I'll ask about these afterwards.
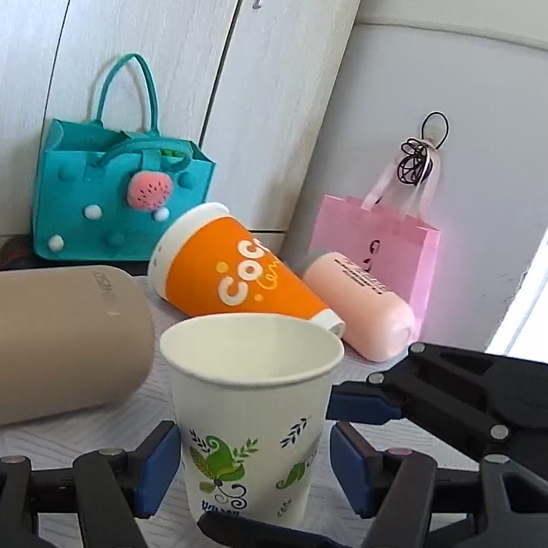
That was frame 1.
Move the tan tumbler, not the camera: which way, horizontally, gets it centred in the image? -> Right
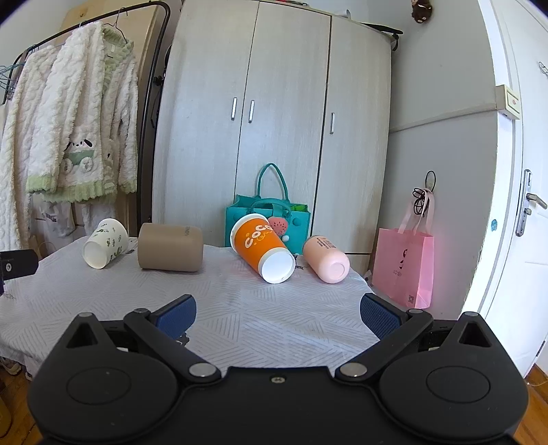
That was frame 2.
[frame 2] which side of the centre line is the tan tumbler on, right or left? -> Left
